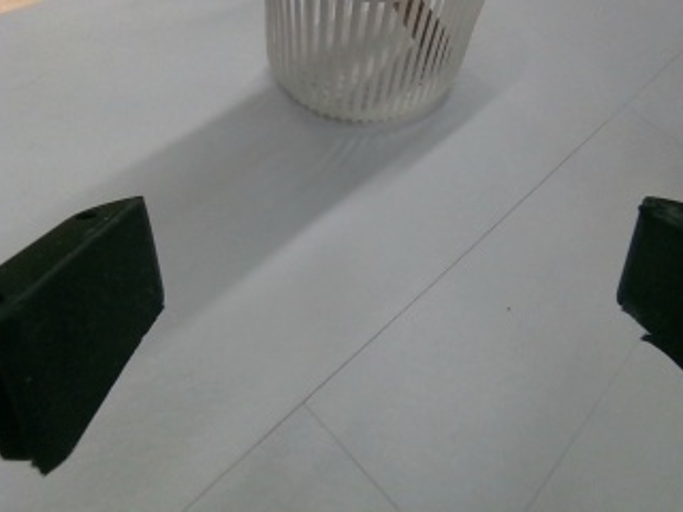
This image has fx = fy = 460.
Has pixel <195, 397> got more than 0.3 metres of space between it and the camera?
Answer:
no
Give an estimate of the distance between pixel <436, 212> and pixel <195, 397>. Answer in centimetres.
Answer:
Pixel <436, 212> and pixel <195, 397> are 15.2 centimetres apart.
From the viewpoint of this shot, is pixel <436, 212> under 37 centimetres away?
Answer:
yes
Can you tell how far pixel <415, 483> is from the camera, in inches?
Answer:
The depth of pixel <415, 483> is 7.2 inches.
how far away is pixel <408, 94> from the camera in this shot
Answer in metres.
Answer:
Looking through the camera, pixel <408, 94> is about 0.265 metres away.
